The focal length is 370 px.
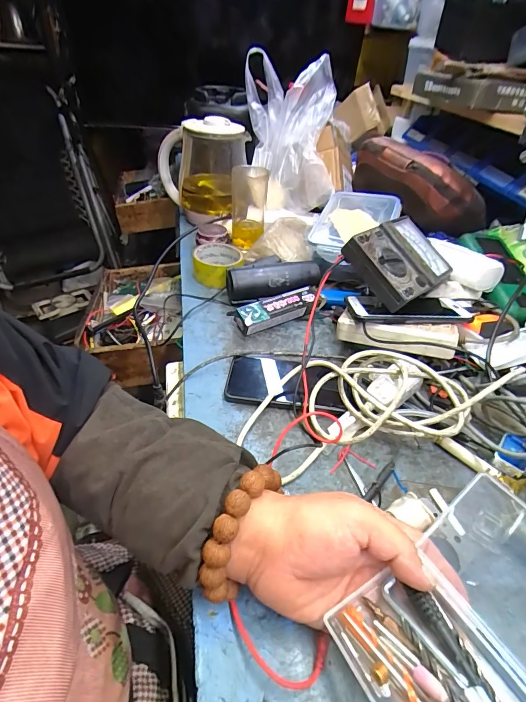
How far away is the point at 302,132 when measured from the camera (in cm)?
70.8

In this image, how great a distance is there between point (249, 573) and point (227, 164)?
2.599ft

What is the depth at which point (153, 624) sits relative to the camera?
38.1 cm

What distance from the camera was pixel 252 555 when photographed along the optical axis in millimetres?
260

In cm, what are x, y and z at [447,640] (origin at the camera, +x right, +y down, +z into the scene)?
(11.7, 18.3, 23.7)

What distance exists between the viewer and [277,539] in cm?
25.5

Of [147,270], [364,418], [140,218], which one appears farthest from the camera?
[140,218]

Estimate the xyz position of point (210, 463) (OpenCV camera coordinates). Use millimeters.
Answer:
(-41, 89, 295)

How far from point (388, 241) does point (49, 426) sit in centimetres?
45.9

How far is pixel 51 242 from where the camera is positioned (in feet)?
5.921

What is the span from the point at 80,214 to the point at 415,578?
6.263ft

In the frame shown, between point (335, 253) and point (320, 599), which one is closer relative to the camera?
point (320, 599)

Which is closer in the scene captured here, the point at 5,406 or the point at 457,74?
the point at 5,406

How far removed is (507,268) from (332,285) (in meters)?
0.276

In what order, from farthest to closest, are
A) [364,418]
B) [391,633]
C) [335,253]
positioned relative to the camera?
[335,253]
[364,418]
[391,633]

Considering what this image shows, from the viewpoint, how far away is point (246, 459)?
0.318 metres

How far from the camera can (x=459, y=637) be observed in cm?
24.1

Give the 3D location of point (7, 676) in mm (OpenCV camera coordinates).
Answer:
(-126, 159, 183)

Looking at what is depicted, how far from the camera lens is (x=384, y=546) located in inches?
9.84

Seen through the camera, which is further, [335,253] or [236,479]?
[335,253]

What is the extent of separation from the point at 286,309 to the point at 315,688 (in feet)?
1.385

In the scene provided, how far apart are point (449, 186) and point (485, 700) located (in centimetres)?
66.1

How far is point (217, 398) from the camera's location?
17.89 inches
